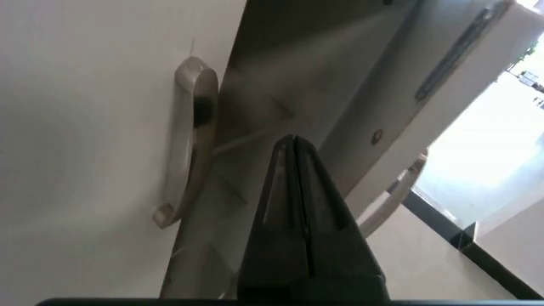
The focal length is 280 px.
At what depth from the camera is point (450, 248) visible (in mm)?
1407

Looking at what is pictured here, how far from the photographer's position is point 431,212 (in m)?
1.479

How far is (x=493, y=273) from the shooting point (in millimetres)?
1302

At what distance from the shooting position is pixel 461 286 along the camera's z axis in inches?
48.50

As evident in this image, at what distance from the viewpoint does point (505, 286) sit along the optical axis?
4.127ft

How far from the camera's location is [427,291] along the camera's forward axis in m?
1.183

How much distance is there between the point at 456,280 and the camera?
4.108 feet

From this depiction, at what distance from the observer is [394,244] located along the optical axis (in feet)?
4.229

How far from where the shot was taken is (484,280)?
1.283 meters
